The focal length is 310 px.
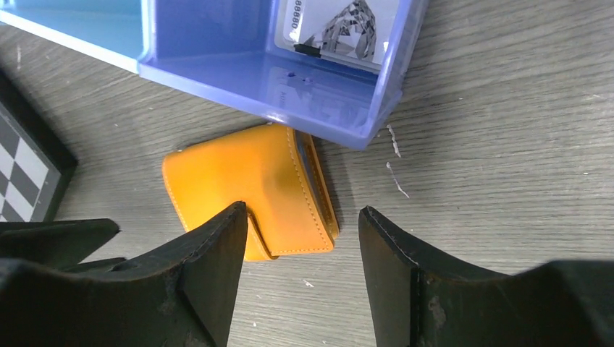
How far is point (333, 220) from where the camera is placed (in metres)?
0.177

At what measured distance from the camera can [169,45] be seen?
101 millimetres

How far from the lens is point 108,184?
0.882 ft

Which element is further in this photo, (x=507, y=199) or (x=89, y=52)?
(x=507, y=199)

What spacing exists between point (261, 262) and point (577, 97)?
7.60 inches

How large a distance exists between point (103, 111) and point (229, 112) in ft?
0.394

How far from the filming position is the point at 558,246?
13.6cm

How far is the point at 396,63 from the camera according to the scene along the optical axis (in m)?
0.082

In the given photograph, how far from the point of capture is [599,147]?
0.387ft

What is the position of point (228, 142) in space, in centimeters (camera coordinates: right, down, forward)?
(-4.5, -1.8, 17.5)

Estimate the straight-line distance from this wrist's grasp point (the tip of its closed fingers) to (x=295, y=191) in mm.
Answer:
14

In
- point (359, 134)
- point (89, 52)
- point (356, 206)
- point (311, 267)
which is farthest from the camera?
point (311, 267)

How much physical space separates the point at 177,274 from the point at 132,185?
216 millimetres

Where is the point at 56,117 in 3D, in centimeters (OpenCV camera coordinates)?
(-21.6, -4.9, 26.5)

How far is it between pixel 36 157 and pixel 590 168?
370mm

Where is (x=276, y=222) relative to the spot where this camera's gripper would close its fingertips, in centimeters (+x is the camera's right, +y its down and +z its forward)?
(-1.5, 1.0, 2.4)

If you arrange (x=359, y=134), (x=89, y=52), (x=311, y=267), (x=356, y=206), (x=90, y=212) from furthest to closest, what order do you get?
(x=90, y=212)
(x=311, y=267)
(x=356, y=206)
(x=89, y=52)
(x=359, y=134)

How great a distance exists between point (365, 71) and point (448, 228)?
8.6cm

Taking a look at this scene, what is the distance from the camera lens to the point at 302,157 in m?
0.157

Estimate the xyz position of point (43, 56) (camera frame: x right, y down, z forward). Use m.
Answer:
(-0.208, -0.092, 0.243)

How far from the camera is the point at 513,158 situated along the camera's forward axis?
0.131 metres

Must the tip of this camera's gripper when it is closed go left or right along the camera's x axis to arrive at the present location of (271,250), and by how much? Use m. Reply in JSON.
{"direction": "left", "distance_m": 0.019}

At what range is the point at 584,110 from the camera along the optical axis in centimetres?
11.6

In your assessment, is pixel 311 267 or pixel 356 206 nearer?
pixel 356 206

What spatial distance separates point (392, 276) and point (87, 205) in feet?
1.030

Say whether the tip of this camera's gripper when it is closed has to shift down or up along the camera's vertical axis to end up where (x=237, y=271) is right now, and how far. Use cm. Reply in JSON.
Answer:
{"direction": "down", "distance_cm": 2.2}

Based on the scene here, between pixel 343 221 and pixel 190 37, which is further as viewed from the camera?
pixel 343 221
